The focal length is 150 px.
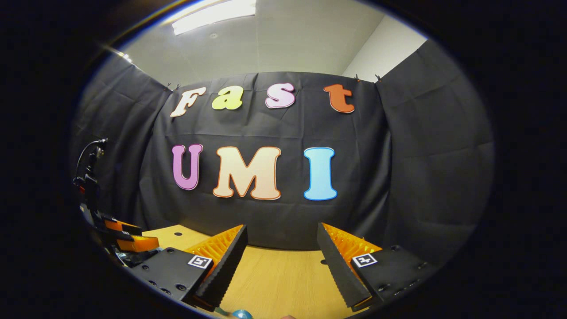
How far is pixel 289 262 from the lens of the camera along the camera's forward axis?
54.1 cm

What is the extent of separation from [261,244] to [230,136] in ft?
2.386

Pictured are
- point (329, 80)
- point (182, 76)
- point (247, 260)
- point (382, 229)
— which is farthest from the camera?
point (182, 76)

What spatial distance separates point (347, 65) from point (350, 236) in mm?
2693

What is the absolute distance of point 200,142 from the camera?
0.763 meters

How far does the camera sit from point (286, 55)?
163.5 cm

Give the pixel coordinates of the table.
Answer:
[274, 274]

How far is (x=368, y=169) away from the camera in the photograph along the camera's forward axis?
0.706 meters

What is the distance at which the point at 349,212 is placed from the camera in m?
0.680

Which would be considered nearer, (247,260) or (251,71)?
(247,260)

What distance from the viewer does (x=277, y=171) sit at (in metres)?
0.737

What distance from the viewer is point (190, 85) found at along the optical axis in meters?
0.918

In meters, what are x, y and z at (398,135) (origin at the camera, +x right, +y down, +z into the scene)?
(0.712, -0.196, 0.652)

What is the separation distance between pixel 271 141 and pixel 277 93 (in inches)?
15.57

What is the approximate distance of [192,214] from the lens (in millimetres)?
699

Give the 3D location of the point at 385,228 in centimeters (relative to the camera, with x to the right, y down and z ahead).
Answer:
(65.3, 47.5, 64.1)

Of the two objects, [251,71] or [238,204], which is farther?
[251,71]

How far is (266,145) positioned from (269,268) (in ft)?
2.342
